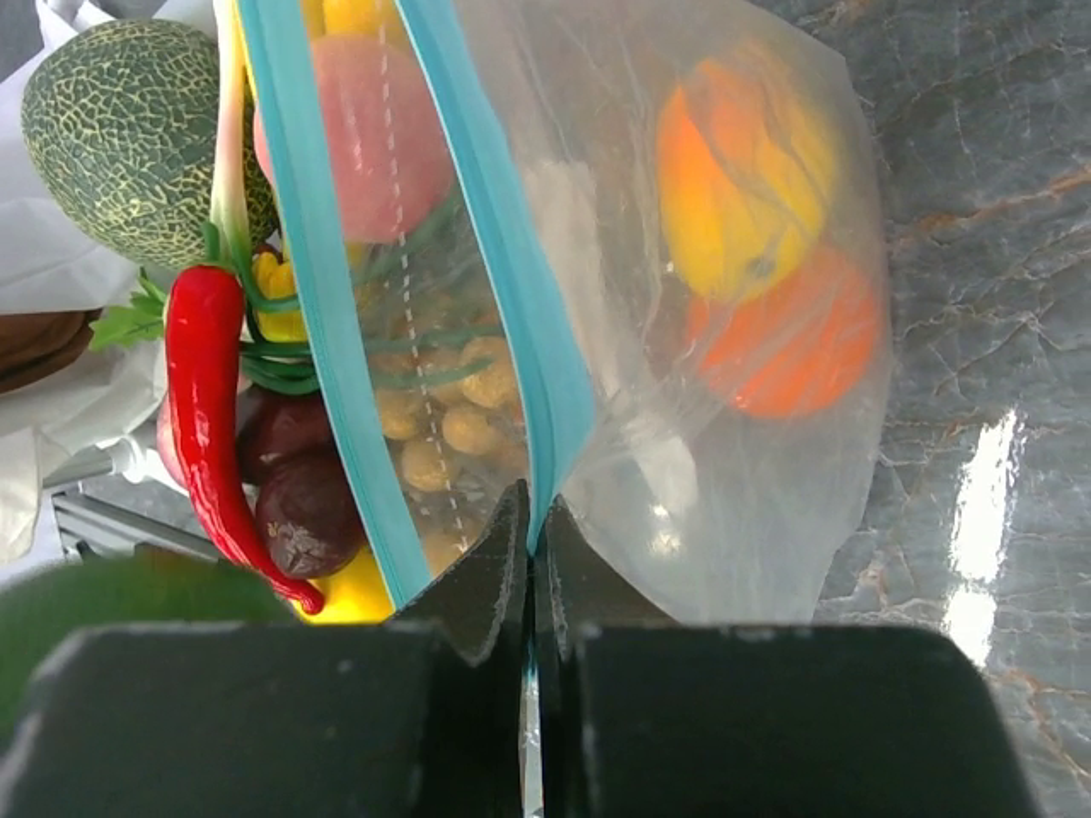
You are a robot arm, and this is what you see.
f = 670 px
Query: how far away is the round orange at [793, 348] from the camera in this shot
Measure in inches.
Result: 11.4 inches.
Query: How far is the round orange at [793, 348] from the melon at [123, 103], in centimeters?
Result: Best guess: 30.9 centimeters.
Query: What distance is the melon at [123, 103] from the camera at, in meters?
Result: Approximately 0.285 meters.
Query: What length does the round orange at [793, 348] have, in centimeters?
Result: Around 8.5 centimeters, longest side.
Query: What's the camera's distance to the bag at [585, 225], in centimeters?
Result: Its depth is about 27.9 centimeters.
